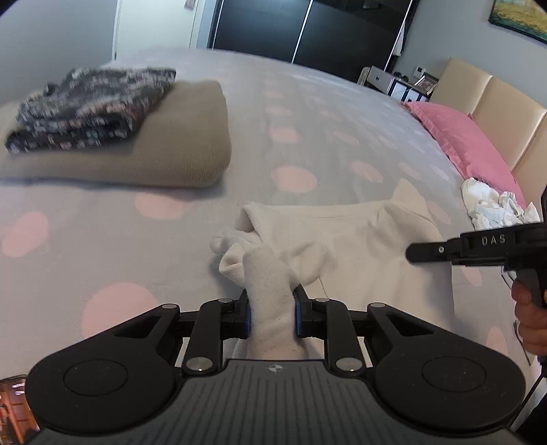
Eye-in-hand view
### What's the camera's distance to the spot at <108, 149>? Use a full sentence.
Measured from the camera, the spot at <108, 149> is 244 mm away.

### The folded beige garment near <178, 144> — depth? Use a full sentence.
In camera coordinates, the folded beige garment near <178, 144> has a depth of 272 mm.

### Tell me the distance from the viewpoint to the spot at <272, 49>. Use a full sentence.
The distance between the camera and the spot at <272, 49> comes out to 1939 mm.

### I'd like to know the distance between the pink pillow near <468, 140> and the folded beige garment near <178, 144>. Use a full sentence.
The pink pillow near <468, 140> and the folded beige garment near <178, 144> sit about 1138 mm from each other.

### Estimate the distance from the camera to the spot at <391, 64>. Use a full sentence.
The depth of the spot at <391, 64> is 2010 mm.

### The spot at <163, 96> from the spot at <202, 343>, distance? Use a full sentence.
Measured in 3D, the distance from the spot at <163, 96> to the spot at <202, 343> is 403 mm.

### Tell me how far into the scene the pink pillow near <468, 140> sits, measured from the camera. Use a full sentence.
The distance from the camera to the pink pillow near <468, 140> is 824 mm.

